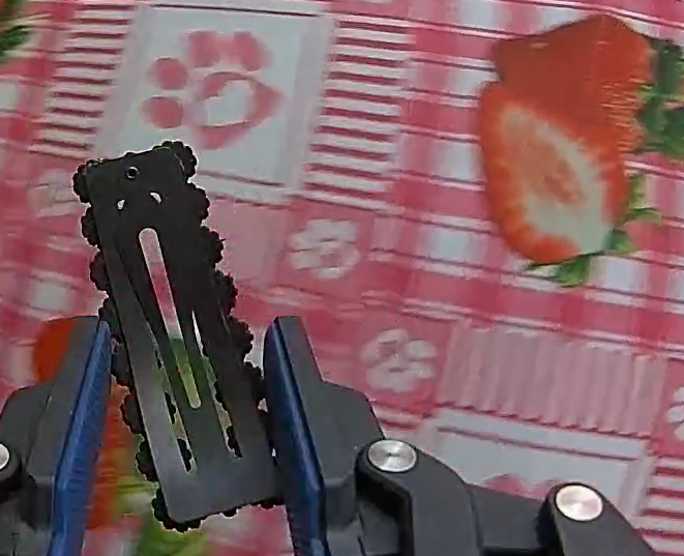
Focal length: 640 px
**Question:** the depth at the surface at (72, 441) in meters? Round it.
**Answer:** 0.08

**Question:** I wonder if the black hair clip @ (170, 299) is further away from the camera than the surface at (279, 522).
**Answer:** no

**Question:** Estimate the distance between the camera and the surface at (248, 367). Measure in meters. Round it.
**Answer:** 0.12

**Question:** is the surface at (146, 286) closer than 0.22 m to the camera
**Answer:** yes

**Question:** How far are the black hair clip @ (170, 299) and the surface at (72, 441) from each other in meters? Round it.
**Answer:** 0.06

